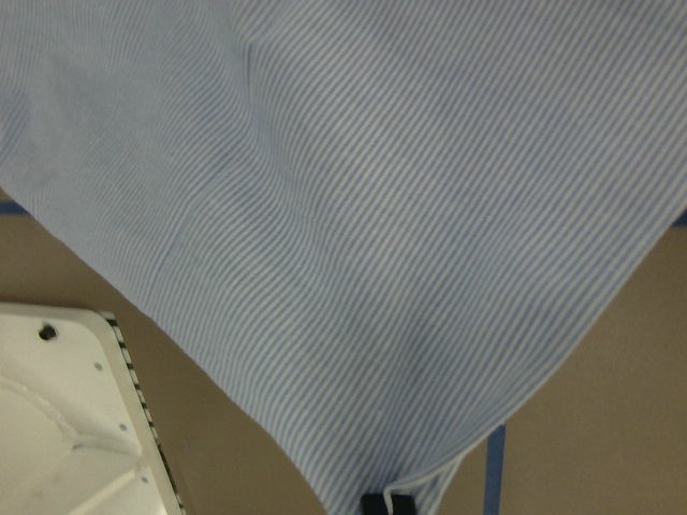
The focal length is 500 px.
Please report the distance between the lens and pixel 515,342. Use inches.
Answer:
6.9 in
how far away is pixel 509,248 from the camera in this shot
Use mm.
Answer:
186 mm
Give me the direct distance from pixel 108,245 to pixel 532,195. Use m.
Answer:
0.193 m
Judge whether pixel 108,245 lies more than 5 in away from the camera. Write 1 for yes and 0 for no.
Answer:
1
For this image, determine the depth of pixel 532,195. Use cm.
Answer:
18.8 cm
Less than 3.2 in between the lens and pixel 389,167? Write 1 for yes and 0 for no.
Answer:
0
